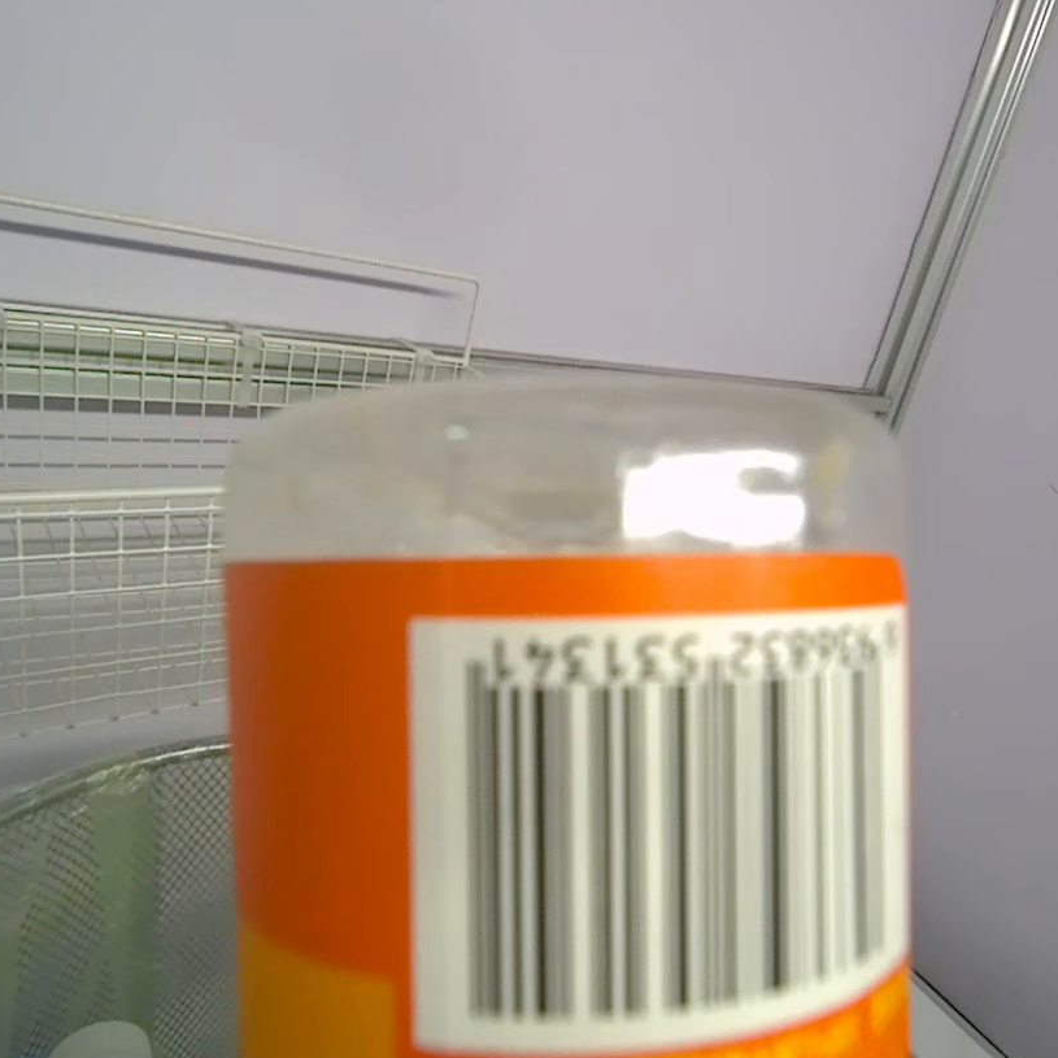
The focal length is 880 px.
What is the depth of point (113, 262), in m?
0.383
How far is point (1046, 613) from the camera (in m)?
0.698
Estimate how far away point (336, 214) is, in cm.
43.1
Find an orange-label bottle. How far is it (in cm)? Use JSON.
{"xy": [579, 1046], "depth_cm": 5.5}
